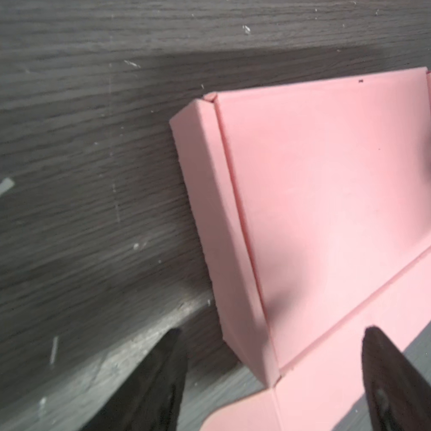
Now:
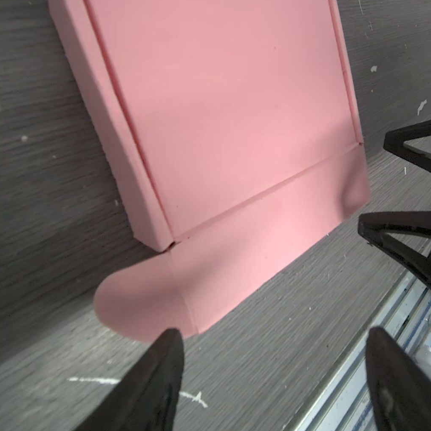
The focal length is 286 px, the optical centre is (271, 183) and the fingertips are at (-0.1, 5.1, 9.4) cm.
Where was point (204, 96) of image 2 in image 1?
[316, 213]
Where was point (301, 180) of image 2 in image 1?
[395, 286]
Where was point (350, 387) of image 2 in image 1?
out of view
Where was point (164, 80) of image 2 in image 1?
[283, 204]
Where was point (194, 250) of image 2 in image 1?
[296, 380]
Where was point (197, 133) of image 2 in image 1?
[307, 254]
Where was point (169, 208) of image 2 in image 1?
[277, 337]
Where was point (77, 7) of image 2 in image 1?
[216, 149]
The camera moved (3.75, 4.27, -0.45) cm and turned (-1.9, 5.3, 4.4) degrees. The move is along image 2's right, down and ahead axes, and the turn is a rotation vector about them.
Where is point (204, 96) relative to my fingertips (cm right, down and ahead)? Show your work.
Same point in image 1: (316, 213)
Lens distortion: small
Without the rotation = (316, 213) rotated by (1.9, -5.3, -4.4) degrees = (291, 201)
Disparity in y = 201 − 96 = 105 px
Pixels from centre = 201 − 183 = 18 px
Depth = (focal length × move down − pixels from centre × move ahead) / disparity = (286 × 4.27 − 18 × (-0.45)) / 105 = (1221.22 − (-8.1)) / 105 = 1229.32 / 105 = 11.7 cm
Right of the camera ≈ -2.7 cm
Down from the camera ≈ -3.3 cm
From the fingertips = (right, down, depth) − fingertips = (-2.7, -3.3, 11.7) − (-0.1, 5.1, 9.4) = (-2.6, -8.4, 2.3) cm
Between the fingers? no
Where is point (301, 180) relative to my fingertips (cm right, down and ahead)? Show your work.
Same point in image 1: (395, 286)
Lens distortion: small, but non-square pixels can throw off triangulation
Depth by eye ≈ 16.3 cm
Right of the camera = (x − centre x) × depth / focal length = (301 − 271) × 16.3 / 286 = 1.7 cm
Down from the camera = (y − centre y) × depth / focal length = (180 − 183) × 16.3 / 286 = -0.2 cm
From the fingertips = (right, down, depth) − fingertips = (1.7, -0.2, 16.3) − (-0.1, 5.1, 9.4) = (1.8, -5.3, 6.9) cm
Between the fingers? no
